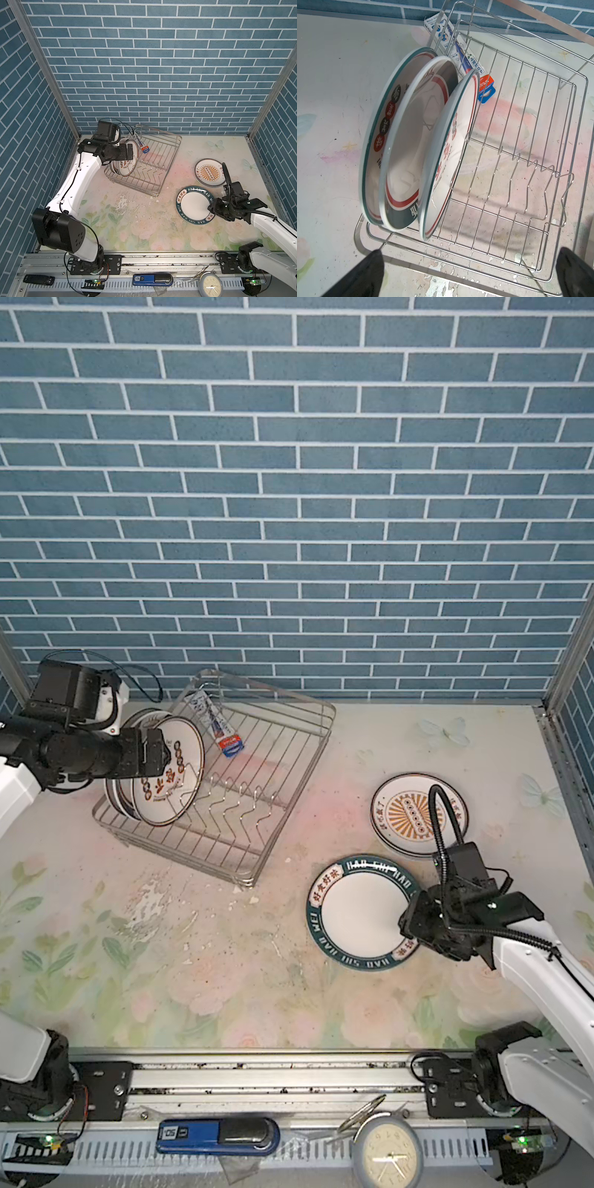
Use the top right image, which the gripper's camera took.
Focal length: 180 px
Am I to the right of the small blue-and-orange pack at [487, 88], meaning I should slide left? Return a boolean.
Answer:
False
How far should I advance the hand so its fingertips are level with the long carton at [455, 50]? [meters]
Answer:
0.359
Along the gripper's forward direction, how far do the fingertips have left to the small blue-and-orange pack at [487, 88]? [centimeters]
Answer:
32.6
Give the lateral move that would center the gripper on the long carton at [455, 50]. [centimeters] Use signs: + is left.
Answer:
2.3
